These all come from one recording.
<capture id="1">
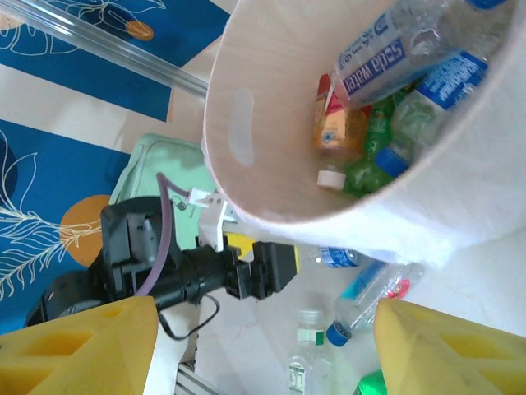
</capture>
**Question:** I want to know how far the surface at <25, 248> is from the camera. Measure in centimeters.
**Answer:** Approx. 61.7 cm

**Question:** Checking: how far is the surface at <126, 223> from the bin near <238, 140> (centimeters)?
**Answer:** Approx. 13.5 cm

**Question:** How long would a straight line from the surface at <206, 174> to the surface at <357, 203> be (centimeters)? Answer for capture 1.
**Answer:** Approx. 57.4 cm

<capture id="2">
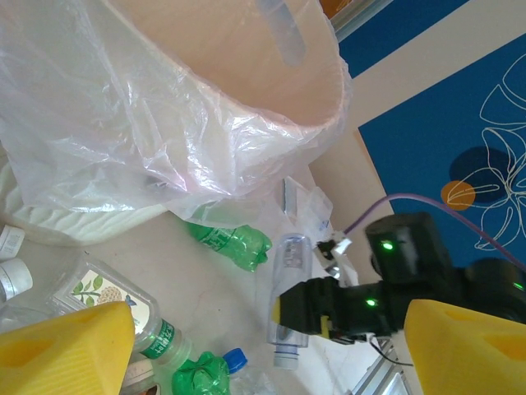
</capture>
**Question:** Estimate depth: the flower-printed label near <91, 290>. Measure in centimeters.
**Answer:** Approx. 29.0 cm

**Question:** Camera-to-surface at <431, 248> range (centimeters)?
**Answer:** Approx. 31.8 cm

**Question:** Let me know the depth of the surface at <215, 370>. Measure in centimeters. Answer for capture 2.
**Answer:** Approx. 34.4 cm

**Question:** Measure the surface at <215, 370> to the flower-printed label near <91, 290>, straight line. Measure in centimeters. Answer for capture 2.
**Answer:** Approx. 15.4 cm

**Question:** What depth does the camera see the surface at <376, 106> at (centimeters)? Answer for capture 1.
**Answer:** Approx. 33.7 cm

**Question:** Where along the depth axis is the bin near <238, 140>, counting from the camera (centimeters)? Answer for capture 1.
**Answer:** Approx. 32.5 cm

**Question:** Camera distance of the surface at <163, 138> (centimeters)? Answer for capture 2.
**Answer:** Approx. 15.2 cm

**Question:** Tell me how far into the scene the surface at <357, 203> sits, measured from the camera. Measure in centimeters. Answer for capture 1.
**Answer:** Approx. 16.5 cm

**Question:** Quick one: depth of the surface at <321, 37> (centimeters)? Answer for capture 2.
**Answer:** Approx. 29.5 cm

